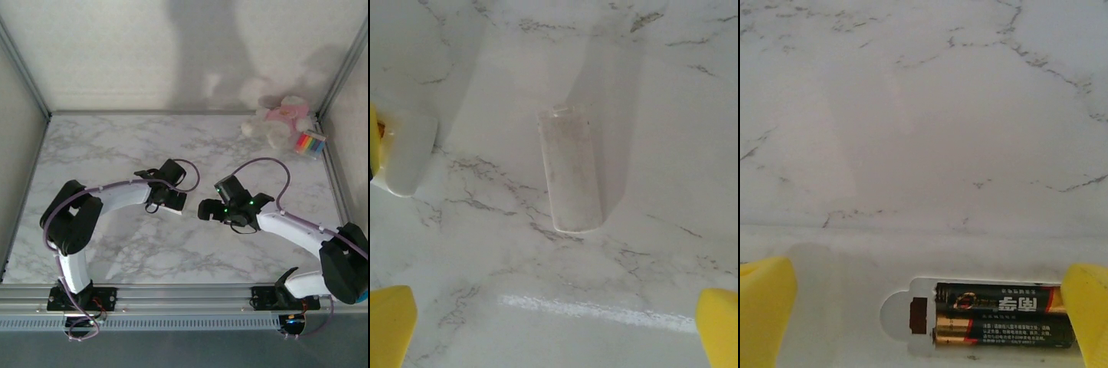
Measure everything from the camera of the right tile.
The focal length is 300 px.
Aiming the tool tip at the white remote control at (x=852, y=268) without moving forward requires 0.026 m to the left and 0.000 m up.
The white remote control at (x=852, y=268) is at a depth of 0.098 m.
